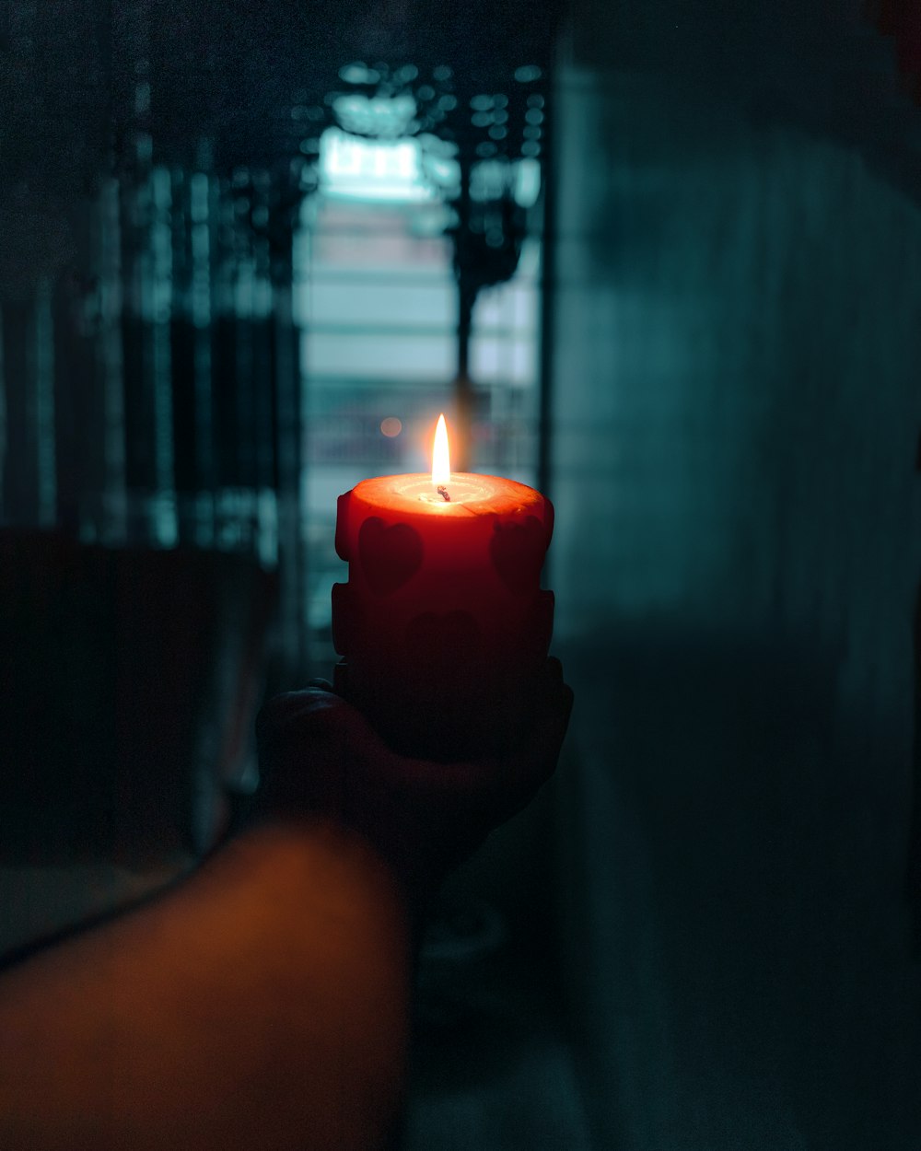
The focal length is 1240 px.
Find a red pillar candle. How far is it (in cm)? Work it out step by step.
Location: (441, 606)
Endpoints: (438, 758), (441, 419)
Span in the image = sqrt((441 - 438)^2 + (758 - 419)^2) = 339 px
Physical span ≈ 10.5 cm
Depth = focal length * physical span / span in the image = 1240 * 10.5 / 339 = 38.4 cm
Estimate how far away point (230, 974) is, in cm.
44.0
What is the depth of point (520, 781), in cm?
40.6
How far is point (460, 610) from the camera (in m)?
0.38
